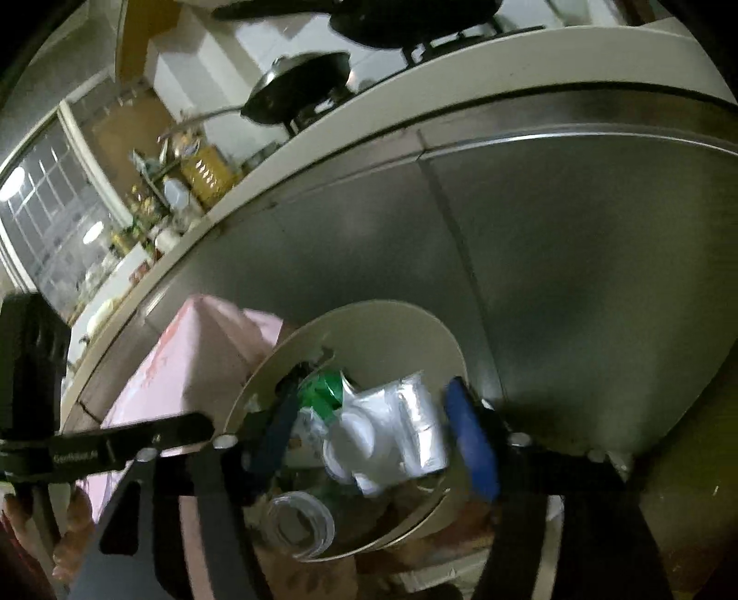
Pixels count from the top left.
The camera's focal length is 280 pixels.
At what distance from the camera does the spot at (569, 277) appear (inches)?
9.5

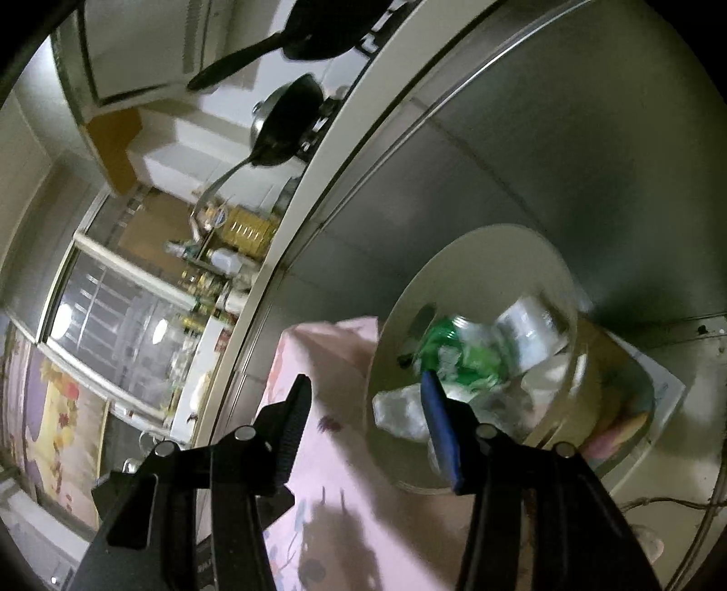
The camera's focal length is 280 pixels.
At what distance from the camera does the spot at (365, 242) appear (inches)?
22.0

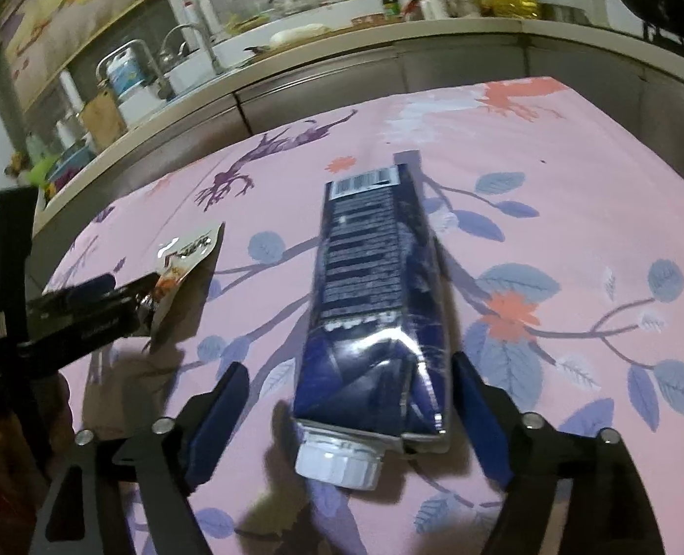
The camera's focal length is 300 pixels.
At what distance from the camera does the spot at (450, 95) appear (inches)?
13.4

